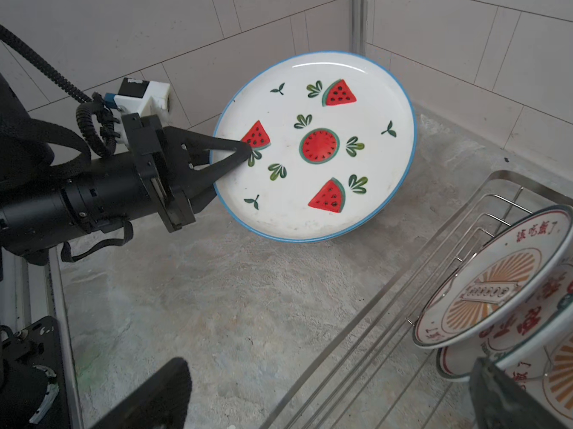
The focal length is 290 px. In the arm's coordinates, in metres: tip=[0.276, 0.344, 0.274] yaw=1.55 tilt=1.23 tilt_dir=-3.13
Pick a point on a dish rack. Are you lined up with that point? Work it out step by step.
Dish rack: pixel (369, 394)
Spot straight below the gripper: below the image
Offset right in the image: about 0.033 m
Offset up in the image: about 0.053 m
Image right, in the arm's axes = (cos(yaw), sin(yaw)) = (cos(1.55), sin(1.55)) = (0.021, 1.000)
Image up, in the arm's axes = (-sin(yaw), cos(yaw)) = (-1.000, 0.021)
Move = offset right * image right + offset up * image up = 0.033 * (0.021, 1.000) + 0.053 * (-1.000, 0.021) = (-0.052, 0.034) m
Target = tip + move = (0.276, 0.344) + (-0.052, 0.034) = (0.224, 0.378) m
Distance to move = sqrt((-0.052)^2 + 0.034^2) = 0.062 m
Lined up (within 0.02 m)? 0.062 >= 0.02, so no
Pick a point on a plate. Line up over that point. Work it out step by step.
Plate: pixel (321, 114)
Spot straight below the gripper: below the image
Offset right in the image: about -0.002 m
Offset up in the image: about 0.253 m
Image right, in the arm's axes = (cos(yaw), sin(yaw)) = (cos(1.55), sin(1.55)) = (0.021, 1.000)
Image up, in the arm's axes = (-sin(yaw), cos(yaw)) = (-1.000, 0.021)
Move = offset right * image right + offset up * image up = -0.002 * (0.021, 1.000) + 0.253 * (-1.000, 0.021) = (-0.253, 0.003) m
Target = tip + move = (0.276, 0.344) + (-0.253, 0.003) = (0.023, 0.347) m
Distance to move = sqrt((-0.253)^2 + 0.003^2) = 0.253 m
Lined up before the move (within 0.02 m)? 0.253 >= 0.02, so no
